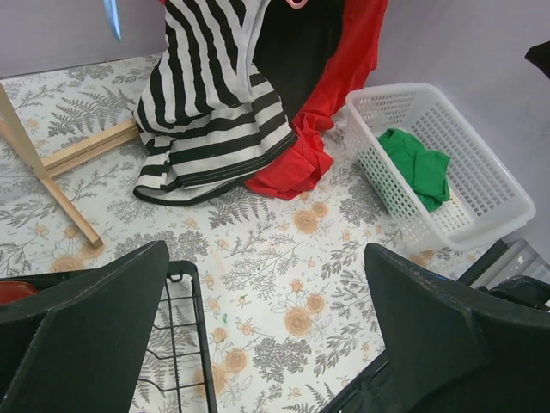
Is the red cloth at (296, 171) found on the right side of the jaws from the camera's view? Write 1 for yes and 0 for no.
1
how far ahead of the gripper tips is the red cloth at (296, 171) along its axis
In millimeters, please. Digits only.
333
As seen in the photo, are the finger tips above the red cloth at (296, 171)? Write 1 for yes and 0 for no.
0
